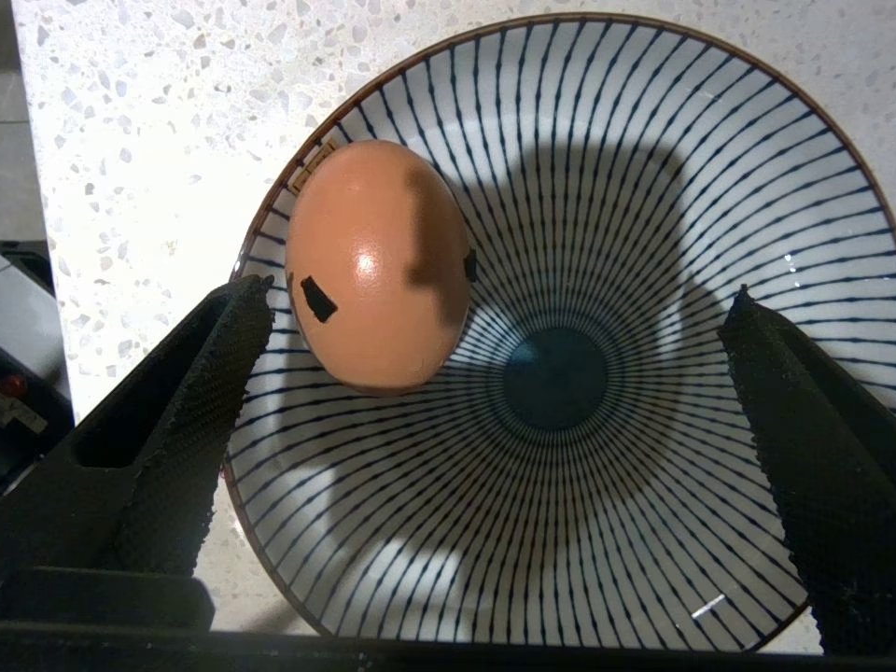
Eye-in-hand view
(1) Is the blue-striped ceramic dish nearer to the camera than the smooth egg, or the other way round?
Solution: The smooth egg.
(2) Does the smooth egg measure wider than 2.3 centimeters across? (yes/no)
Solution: yes
